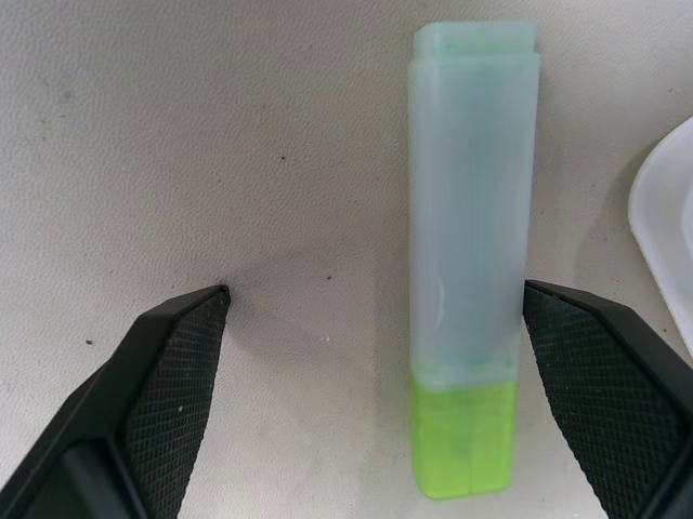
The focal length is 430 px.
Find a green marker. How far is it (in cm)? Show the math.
Location: (473, 323)
Edge pixels: (474, 23), (474, 494)
Size in the image = 494 - 23 = 471 px
Physical size ≈ 10.3 cm
Depth = focal length × physical size / size in the image = 430 × 10.3 / 471 = 9.4 cm
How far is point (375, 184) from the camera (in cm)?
9.2
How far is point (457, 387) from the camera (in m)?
0.095
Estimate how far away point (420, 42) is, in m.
0.080
